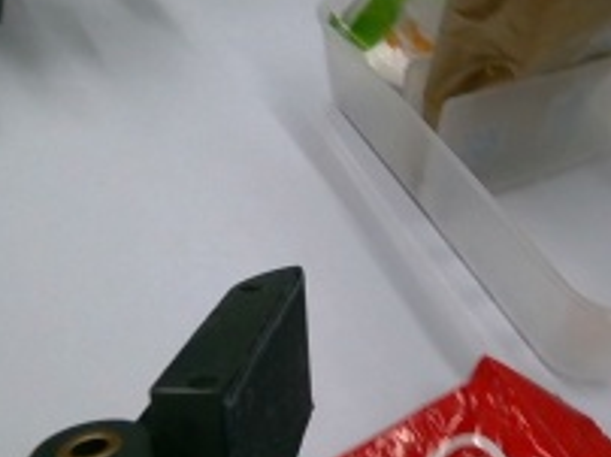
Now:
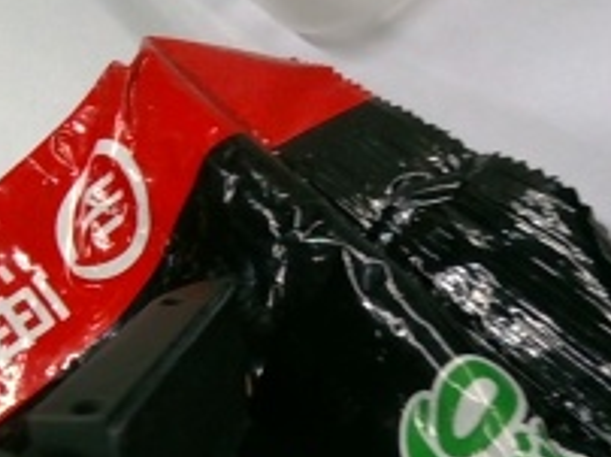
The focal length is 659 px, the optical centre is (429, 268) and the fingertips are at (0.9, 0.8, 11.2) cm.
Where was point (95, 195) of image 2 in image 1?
out of view
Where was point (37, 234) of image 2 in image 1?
out of view
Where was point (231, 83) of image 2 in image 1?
[552, 420]
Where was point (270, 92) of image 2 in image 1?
[571, 432]
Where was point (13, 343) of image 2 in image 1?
out of view
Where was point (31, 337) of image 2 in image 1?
out of view
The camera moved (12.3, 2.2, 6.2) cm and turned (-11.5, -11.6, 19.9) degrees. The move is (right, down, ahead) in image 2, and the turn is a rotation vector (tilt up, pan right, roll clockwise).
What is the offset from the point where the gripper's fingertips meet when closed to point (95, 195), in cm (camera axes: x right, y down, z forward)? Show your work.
Match in image 1: out of view, so can't triangulate
Depth ≈ 12.4 cm
Right of the camera = (x - centre x) · depth / focal length = (95 - 429) · 12.4 / 659 = -6.3 cm
Down from the camera = (y - centre y) · depth / focal length = (195 - 268) · 12.4 / 659 = -1.4 cm
From the fingertips = (right, down, depth) - fingertips = (-6.3, -1.4, 12.4) - (0.9, 0.8, 11.2) = (-7.2, -2.2, 1.2) cm
Would closing now pinch that exact spot? no
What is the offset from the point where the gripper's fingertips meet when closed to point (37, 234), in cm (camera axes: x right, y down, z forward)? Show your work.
Match in image 1: out of view, so can't triangulate
Depth ≈ 12.7 cm
Right of the camera = (x - centre x) · depth / focal length = (37 - 429) · 12.7 / 659 = -7.6 cm
Down from the camera = (y - centre y) · depth / focal length = (234 - 268) · 12.7 / 659 = -0.7 cm
From the fingertips = (right, down, depth) - fingertips = (-7.6, -0.7, 12.7) - (0.9, 0.8, 11.2) = (-8.5, -1.5, 1.5) cm
Would closing now pinch that exact spot? no
